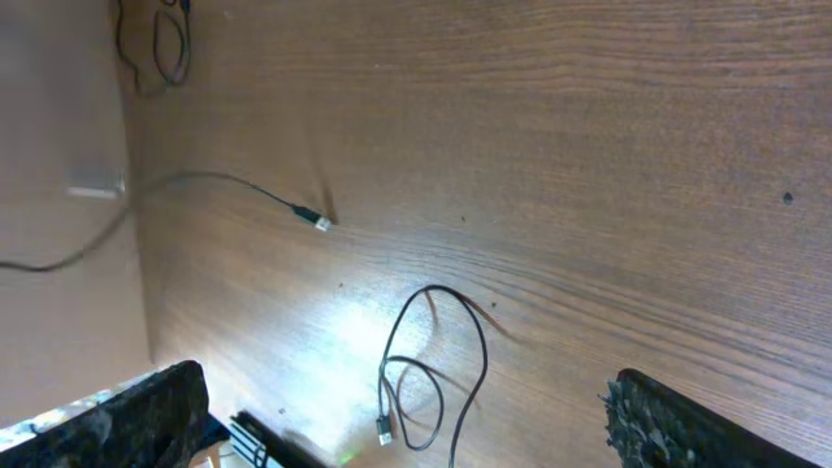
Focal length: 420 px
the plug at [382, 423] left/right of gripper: left
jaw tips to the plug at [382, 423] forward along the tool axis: 259 mm
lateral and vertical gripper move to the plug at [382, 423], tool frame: left by 34 mm; down by 308 mm
